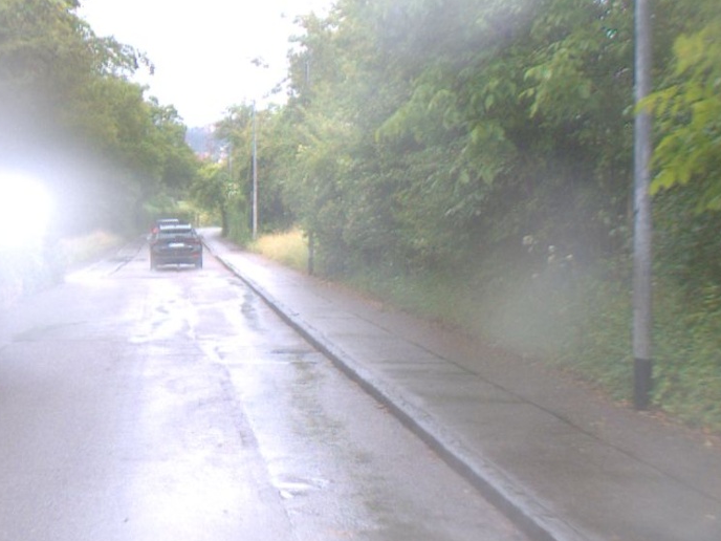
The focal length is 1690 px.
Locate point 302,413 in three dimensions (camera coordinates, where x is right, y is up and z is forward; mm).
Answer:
(-499, -1165, 14516)

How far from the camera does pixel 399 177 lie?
26872mm

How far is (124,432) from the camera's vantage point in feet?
43.0

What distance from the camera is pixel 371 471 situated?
445 inches

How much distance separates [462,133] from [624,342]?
6.11m

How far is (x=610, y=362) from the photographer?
46.7 ft

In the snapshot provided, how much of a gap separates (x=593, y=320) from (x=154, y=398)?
4.19m

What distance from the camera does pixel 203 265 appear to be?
5556cm

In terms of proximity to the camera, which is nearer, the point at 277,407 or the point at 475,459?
the point at 475,459

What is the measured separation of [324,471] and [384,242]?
18613 millimetres

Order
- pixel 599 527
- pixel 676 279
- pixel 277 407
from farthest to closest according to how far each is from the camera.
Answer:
pixel 277 407 > pixel 676 279 > pixel 599 527

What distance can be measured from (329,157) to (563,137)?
16744mm

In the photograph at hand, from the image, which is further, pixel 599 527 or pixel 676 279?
pixel 676 279

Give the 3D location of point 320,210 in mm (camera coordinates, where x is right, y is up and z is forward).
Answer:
(-907, 1275, 37485)

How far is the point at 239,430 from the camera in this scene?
1331 centimetres

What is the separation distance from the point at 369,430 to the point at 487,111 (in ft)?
16.5

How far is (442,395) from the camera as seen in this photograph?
14.5 m

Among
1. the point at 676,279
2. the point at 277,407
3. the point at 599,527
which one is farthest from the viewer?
the point at 277,407

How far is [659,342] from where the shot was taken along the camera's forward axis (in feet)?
41.7

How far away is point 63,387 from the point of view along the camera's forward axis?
677 inches

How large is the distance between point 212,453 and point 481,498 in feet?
8.49

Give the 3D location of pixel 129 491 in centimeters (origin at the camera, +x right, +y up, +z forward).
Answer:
(-141, -128, 1025)
